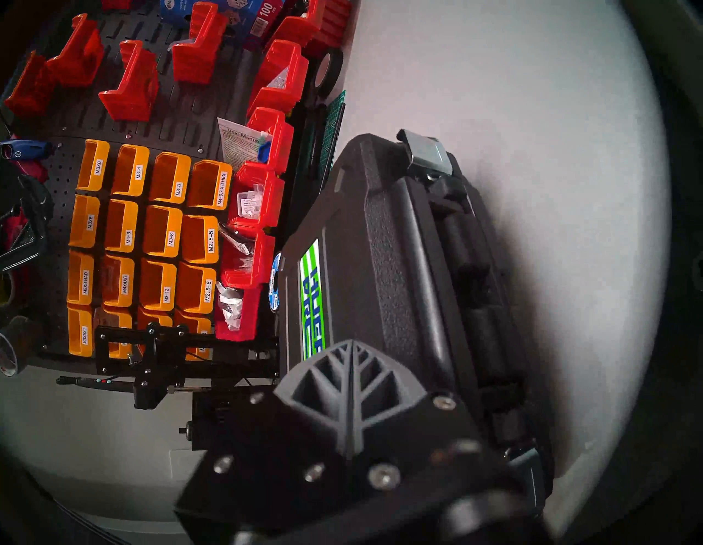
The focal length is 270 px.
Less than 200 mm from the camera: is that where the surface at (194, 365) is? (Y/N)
N
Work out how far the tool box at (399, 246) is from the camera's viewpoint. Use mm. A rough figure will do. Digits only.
128
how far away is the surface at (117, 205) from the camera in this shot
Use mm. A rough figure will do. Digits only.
422
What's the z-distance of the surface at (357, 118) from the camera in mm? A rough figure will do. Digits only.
425
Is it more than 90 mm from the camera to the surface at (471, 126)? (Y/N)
Y
